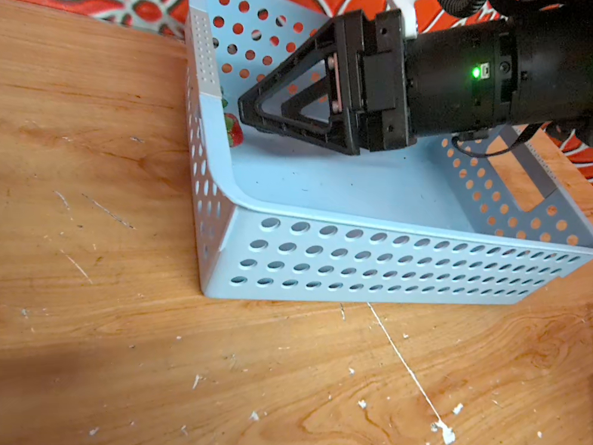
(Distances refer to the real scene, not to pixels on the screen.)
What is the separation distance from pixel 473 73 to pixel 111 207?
21.5 centimetres

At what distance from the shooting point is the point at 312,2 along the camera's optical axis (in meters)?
0.44

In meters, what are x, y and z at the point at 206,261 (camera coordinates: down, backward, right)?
(0.020, -0.212, -0.046)

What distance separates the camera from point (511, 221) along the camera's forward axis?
34.6 centimetres

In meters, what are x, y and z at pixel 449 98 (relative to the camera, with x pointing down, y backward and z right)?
(-0.065, -0.227, 0.087)

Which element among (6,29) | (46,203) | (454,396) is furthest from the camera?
(6,29)

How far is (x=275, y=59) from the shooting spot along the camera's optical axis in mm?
334

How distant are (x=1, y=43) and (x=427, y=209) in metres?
0.34

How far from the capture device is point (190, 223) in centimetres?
25.2

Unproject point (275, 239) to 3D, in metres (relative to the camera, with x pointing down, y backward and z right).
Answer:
(0.008, -0.189, -0.009)

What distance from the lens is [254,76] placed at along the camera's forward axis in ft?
1.11

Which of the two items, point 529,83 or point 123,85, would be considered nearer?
point 529,83

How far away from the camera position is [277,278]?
21.7 centimetres

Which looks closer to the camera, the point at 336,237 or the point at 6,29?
the point at 336,237

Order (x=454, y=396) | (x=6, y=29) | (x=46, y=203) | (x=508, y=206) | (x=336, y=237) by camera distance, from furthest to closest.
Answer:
(x=508, y=206), (x=6, y=29), (x=454, y=396), (x=46, y=203), (x=336, y=237)

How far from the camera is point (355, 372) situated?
23.1 centimetres

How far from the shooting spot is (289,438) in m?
0.19

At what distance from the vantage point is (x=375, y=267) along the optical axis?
9.01 inches

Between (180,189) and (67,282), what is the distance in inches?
3.54

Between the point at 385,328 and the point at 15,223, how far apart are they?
0.22m

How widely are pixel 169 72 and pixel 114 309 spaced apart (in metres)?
0.21

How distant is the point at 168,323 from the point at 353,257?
101 millimetres
